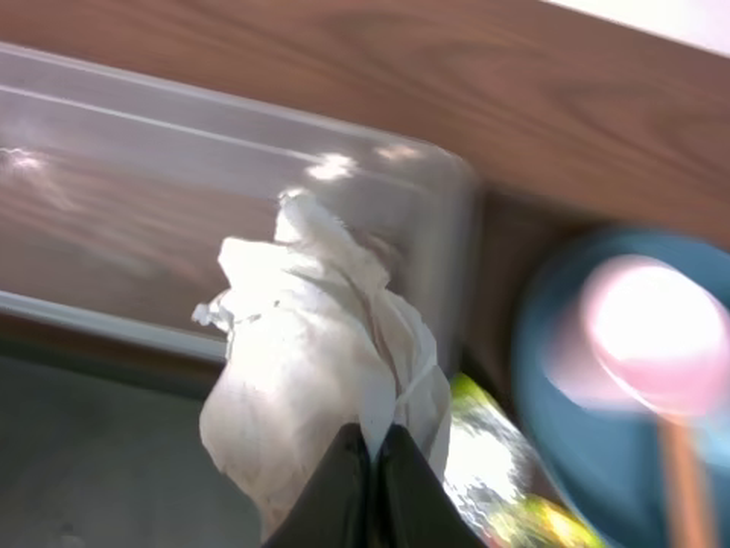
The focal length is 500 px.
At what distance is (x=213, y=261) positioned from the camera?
1.085ft

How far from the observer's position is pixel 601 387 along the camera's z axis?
0.260m

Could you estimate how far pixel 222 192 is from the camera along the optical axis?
348 millimetres

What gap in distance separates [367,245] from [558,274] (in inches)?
4.99

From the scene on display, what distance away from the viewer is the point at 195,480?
284mm

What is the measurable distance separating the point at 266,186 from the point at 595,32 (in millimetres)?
337

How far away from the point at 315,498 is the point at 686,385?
252 millimetres

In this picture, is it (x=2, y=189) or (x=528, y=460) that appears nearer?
(x=528, y=460)

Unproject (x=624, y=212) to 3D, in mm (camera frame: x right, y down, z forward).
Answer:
(202, -48, 381)

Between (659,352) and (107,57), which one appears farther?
(107,57)

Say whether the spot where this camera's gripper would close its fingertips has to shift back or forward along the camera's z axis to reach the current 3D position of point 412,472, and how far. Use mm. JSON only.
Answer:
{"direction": "back", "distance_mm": 23}

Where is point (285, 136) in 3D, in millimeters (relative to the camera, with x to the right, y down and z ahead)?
(-45, -77, 278)

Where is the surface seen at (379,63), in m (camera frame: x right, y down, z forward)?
(0.012, -0.174, 0.408)

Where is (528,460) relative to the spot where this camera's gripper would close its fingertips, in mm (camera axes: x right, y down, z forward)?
(100, 80, 204)

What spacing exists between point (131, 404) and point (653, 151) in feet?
1.420

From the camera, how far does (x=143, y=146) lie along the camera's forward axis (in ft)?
1.044

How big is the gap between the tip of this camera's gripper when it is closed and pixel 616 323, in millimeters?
205

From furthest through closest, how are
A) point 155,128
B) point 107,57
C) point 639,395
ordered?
point 107,57 → point 155,128 → point 639,395

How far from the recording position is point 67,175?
0.341 meters

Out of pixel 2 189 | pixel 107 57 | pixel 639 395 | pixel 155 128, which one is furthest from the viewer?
pixel 107 57

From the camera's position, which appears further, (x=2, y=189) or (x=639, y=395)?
(x=2, y=189)

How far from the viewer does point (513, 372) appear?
0.326 m

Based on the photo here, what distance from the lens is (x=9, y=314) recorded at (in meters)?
0.301

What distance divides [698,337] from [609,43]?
0.304 meters

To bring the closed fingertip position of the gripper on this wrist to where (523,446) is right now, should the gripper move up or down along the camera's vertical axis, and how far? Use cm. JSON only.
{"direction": "down", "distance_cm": 7.0}

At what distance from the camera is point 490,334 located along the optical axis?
334 millimetres

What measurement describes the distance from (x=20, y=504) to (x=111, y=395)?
71 mm
